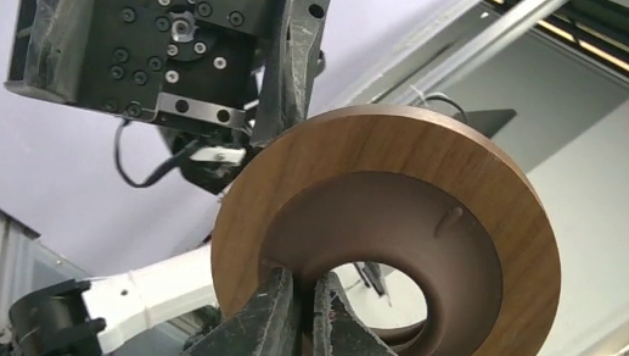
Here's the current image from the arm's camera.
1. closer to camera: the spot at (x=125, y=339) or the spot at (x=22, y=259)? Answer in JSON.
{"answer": "spot at (x=125, y=339)"}
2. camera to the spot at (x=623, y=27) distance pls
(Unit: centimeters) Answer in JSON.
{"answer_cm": 279.9}
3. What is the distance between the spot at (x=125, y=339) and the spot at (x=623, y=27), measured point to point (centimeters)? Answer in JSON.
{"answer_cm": 307.3}
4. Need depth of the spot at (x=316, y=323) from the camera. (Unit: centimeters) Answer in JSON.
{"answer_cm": 10.0}
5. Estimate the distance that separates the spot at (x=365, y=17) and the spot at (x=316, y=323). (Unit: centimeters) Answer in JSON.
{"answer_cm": 83.8}
